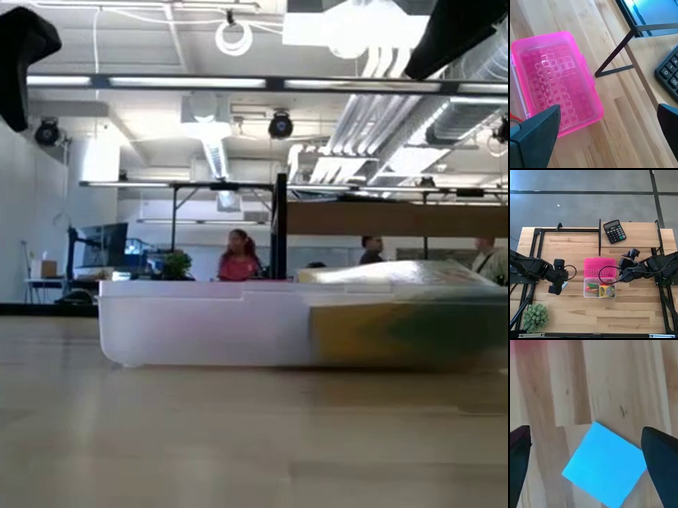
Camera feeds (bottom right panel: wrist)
Q: is the light-blue square notepad near (605,463) thinner than 5.2 inches across
A: yep
